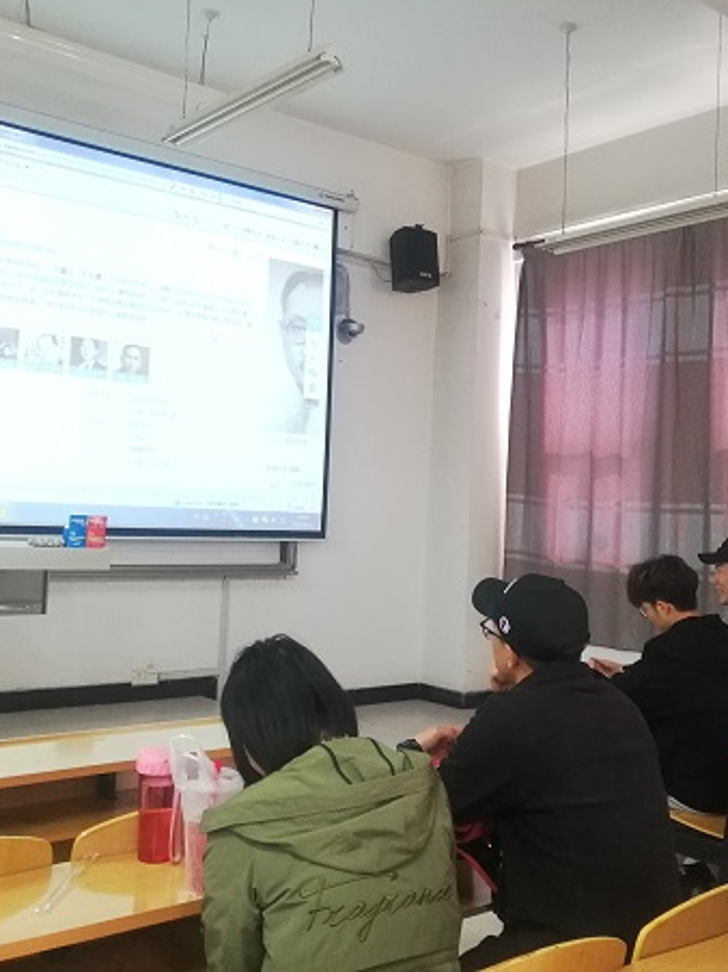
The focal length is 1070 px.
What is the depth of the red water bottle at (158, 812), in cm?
178.0
